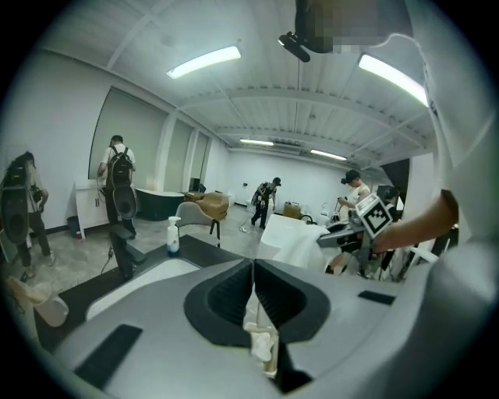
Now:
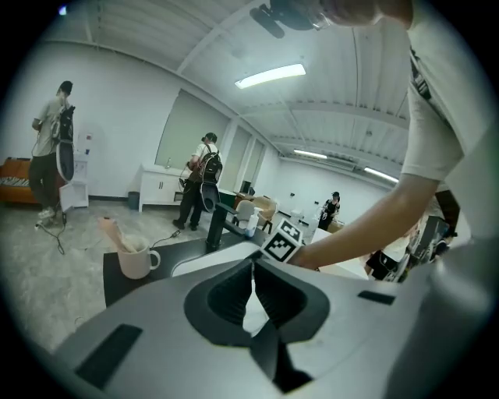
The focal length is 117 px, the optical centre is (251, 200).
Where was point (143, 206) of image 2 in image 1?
[85, 231]
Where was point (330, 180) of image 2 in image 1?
[279, 165]
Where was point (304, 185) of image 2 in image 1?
[255, 174]
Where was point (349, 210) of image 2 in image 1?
[299, 191]
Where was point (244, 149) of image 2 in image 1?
[187, 144]
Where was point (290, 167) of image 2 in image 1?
[239, 157]
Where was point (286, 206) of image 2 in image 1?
[241, 196]
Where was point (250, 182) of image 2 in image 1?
[199, 179]
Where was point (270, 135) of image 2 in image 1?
[214, 126]
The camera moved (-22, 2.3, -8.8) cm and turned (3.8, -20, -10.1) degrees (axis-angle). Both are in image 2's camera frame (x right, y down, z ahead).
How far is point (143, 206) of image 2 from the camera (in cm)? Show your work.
Match in image 1: (85, 231)
Lens distortion: too large to triangulate
Estimated depth ≈ 183.9 cm
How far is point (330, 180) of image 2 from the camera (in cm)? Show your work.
Match in image 1: (279, 165)
Lens distortion: too large to triangulate
Estimated depth ≈ 400.3 cm
